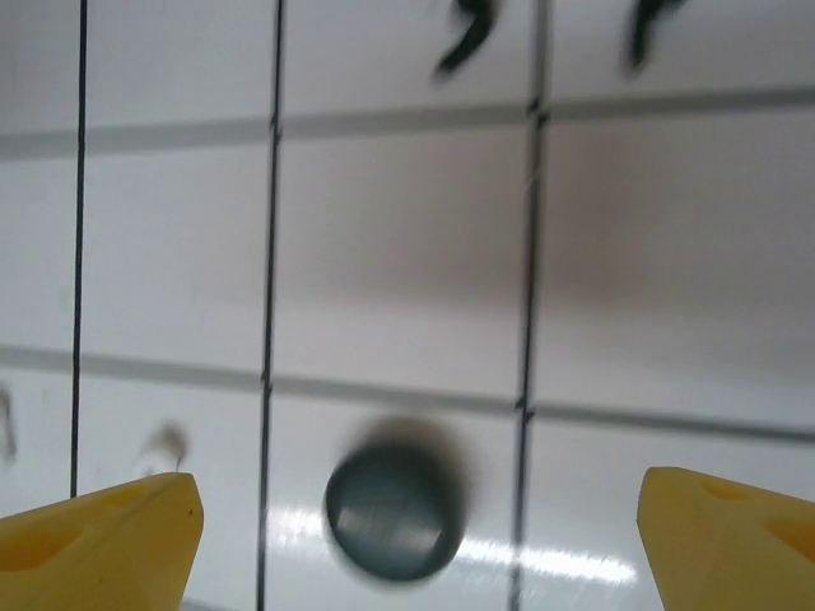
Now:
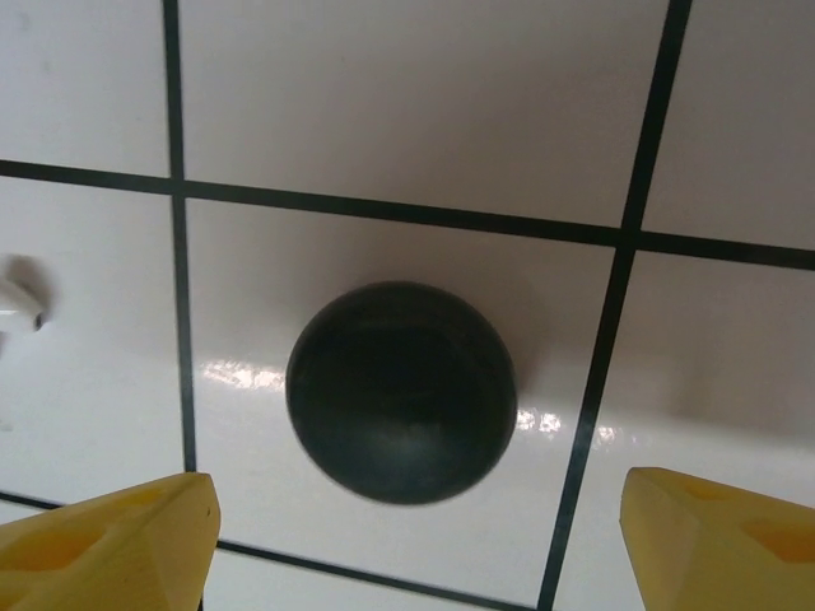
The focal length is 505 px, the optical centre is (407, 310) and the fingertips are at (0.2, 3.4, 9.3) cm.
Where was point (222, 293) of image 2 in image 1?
[288, 458]
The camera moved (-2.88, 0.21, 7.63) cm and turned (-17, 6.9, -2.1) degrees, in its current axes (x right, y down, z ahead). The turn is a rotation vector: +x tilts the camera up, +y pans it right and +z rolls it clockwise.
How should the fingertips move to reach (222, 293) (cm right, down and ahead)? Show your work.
Match in image 1: (288, 458)
Lens distortion: small, but the point shifts too little to triangulate reliably
Depth ~ 12.1 cm
Right of the camera = (x - centre x) * depth / focal length = (222 - 407) * 12.1 / 505 = -4.4 cm
Down from the camera = (y - centre y) * depth / focal length = (293 - 310) * 12.1 / 505 = -0.4 cm
From the fingertips = (right, down, depth) - fingertips = (-4.4, -0.4, 12.1) - (0.2, 3.4, 9.3) = (-4.6, -3.8, 2.8) cm
Between the fingers? no
